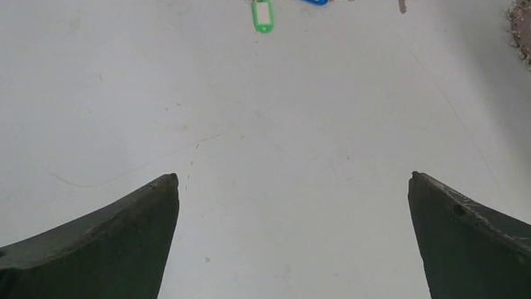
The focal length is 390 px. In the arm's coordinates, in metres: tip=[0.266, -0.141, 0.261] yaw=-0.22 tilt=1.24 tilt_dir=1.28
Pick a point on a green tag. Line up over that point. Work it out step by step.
Green tag: at (262, 4)
Spot straight below the gripper: (250, 243)
Offset right in the image ≈ 0.003 m
Offset up in the image ≈ 0.283 m
Image right, in the arm's axes = (cos(yaw), sin(yaw)) = (cos(-0.22), sin(-0.22)) = (0.976, -0.218)
Image up, in the arm's axes = (-sin(yaw), cos(yaw)) = (0.218, 0.976)
Move = offset right × image right + offset up × image up = 0.003 × (0.976, -0.218) + 0.283 × (0.218, 0.976) = (0.065, 0.276) m
Goal = tip + move = (0.266, -0.141) + (0.065, 0.276) = (0.331, 0.135) m
Length of the move = √(0.065² + 0.276²) = 0.284 m
Lined up already (within 0.02 m)? 0.284 ≥ 0.02, so no
